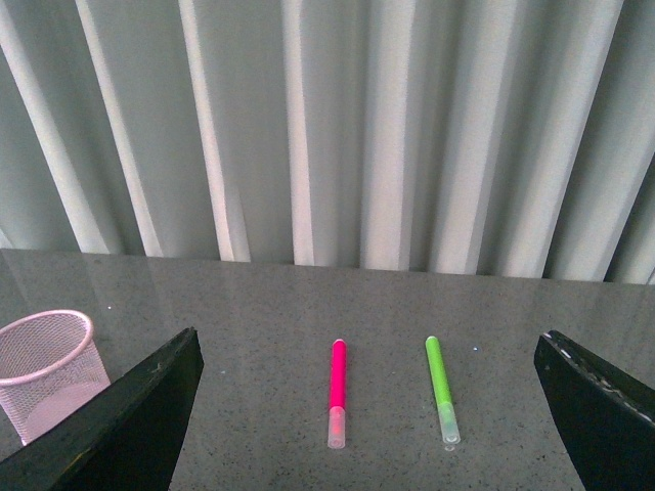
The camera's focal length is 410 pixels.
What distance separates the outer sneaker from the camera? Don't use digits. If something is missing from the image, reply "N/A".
N/A
How far does the pink pen lie from the point of view of this shot? Don't use digits. If something is missing from the image, reply "N/A".
forty centimetres
Between the spot at column 370, row 350 and the spot at column 159, row 413, what's closest to the camera?
the spot at column 159, row 413
